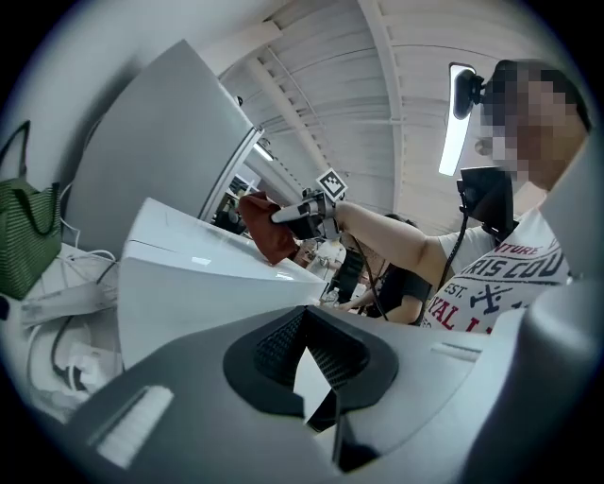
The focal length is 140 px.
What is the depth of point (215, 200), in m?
0.56
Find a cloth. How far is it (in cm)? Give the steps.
Pixel: (265, 227)
Edges: (251, 194), (283, 258)
Apparent size = √((283 - 251)² + (258 - 194)²) = 72 px
True size ≈ 15.0 cm
Depth = focal length · true size / apparent size = 140 · 15.0 / 72 = 29.2 cm
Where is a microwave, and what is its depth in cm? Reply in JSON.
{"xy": [190, 285], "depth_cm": 11.4}
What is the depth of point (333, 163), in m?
2.67
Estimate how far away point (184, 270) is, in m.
0.11
